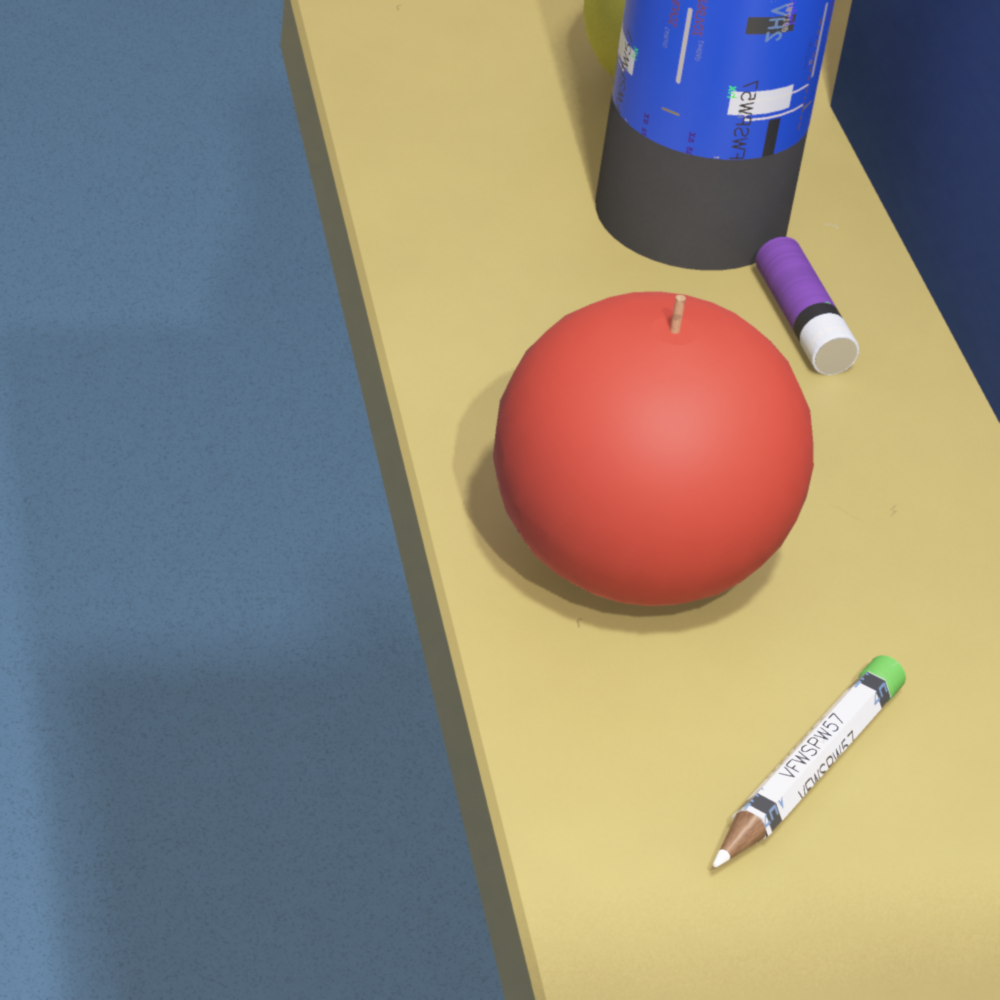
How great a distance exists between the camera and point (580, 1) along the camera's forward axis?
3.434 ft

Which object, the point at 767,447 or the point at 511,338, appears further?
the point at 511,338

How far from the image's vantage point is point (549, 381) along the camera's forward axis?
0.776 m

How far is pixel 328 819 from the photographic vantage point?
6.378 ft

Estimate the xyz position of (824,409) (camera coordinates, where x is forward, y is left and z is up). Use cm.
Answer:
(88.6, -9.3, 2.6)

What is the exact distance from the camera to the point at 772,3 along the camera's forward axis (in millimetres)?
875

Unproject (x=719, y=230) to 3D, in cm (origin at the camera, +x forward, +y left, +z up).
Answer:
(92.4, -6.5, 8.0)

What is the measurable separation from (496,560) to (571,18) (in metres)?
0.282

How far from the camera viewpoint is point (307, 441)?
87.84 inches

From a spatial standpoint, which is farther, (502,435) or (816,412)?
(816,412)

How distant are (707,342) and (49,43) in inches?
75.04

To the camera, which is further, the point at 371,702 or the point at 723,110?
the point at 371,702

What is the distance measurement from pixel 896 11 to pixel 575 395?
242mm

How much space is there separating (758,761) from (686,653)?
4.1 cm

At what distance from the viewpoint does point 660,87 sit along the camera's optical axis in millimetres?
900

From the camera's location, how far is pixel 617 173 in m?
0.929

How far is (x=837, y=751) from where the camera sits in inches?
30.24
